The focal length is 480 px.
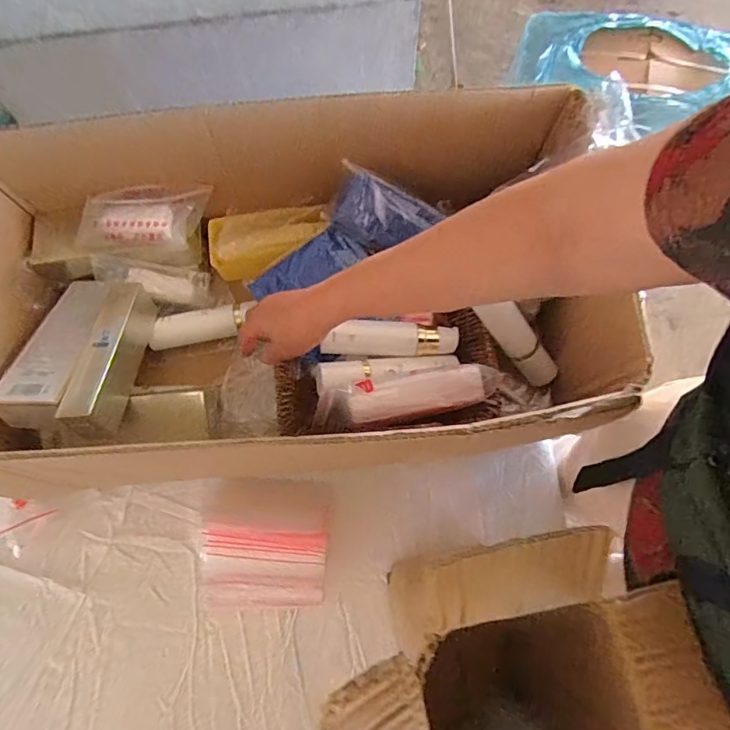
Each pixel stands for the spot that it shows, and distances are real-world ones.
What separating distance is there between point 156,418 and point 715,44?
106.4 centimetres

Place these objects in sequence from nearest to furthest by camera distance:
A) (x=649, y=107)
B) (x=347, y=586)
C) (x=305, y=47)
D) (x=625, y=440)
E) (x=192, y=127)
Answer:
(x=625, y=440) < (x=192, y=127) < (x=347, y=586) < (x=305, y=47) < (x=649, y=107)

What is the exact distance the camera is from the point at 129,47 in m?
0.62

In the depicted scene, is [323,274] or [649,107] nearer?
[323,274]

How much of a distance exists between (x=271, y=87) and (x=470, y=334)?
1.495ft

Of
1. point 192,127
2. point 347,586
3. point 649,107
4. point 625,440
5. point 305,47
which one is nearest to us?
point 625,440

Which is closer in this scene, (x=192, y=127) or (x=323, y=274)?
(x=192, y=127)

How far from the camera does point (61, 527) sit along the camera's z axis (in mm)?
595

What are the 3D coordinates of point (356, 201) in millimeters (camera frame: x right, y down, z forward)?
(-11, -196, 580)

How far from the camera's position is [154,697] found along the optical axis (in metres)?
0.55

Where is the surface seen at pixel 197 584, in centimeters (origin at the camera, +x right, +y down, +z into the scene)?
(-20.2, 26.3, 57.9)

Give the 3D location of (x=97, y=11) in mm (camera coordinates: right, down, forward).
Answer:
(-322, -426, 581)

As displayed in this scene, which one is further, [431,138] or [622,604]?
[431,138]

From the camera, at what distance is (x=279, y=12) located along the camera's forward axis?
610 millimetres

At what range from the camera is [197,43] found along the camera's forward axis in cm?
62.3

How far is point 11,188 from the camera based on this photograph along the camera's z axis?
569mm

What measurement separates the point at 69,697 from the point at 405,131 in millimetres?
757

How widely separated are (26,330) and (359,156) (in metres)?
0.46

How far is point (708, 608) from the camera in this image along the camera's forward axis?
0.23m

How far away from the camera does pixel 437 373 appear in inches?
20.43

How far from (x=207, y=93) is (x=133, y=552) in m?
0.63

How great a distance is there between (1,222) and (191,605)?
0.51 m

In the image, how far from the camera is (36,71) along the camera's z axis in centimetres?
65.7
